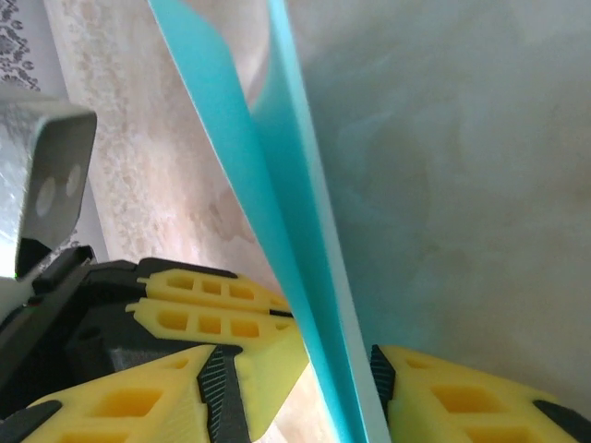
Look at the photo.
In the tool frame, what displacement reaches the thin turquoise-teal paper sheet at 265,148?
It's 0.5in to the left, 1.5in up and 2.7in forward.

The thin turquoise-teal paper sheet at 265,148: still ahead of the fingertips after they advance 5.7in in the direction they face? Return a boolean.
False

